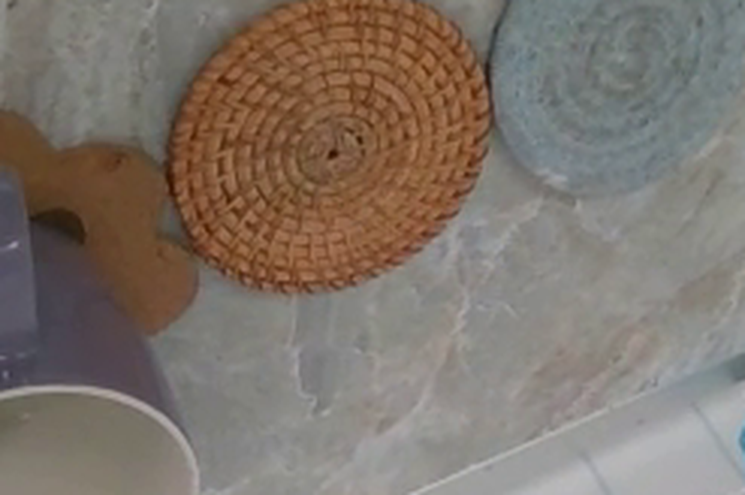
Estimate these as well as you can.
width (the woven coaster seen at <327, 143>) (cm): 10.5
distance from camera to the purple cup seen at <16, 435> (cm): 36.8
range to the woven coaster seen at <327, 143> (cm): 37.1
